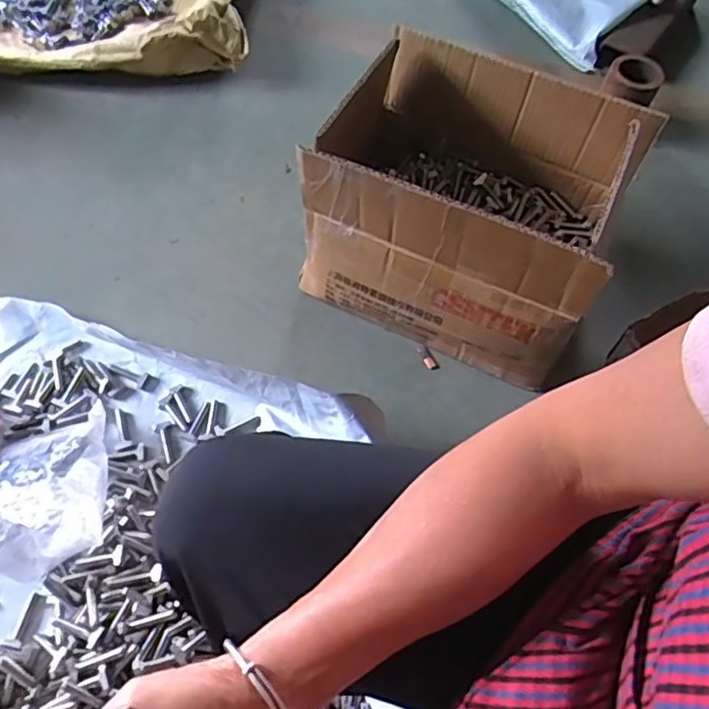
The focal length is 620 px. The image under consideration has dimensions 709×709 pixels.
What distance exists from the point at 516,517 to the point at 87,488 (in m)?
0.442

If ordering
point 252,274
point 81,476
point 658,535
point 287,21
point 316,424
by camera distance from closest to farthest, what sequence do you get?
point 658,535 < point 81,476 < point 316,424 < point 252,274 < point 287,21

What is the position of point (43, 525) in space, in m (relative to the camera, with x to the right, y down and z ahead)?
(-0.288, 0.158, 0.574)

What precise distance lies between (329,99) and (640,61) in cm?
50.0

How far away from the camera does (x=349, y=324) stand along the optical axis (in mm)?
851

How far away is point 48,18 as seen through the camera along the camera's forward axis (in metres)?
1.128

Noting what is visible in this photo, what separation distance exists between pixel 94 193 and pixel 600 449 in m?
0.855

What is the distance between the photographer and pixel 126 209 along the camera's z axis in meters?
0.924

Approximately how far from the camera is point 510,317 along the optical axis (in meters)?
0.703

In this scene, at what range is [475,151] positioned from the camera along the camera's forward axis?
2.675 feet

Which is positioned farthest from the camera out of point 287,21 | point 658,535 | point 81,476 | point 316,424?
point 287,21

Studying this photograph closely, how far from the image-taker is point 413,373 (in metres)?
0.820

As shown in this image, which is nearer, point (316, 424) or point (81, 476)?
point (81, 476)

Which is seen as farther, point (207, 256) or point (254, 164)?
point (254, 164)

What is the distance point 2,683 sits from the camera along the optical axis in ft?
1.987

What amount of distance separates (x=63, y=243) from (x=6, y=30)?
515mm

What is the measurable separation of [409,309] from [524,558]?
455mm

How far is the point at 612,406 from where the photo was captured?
31.1 centimetres

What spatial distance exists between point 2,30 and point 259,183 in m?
0.587

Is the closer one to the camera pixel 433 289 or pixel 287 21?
pixel 433 289

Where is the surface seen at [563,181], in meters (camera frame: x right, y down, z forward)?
(0.269, -0.223, 0.800)

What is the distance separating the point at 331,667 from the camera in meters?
0.342

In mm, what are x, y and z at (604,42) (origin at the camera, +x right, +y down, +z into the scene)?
(445, -556, 1107)
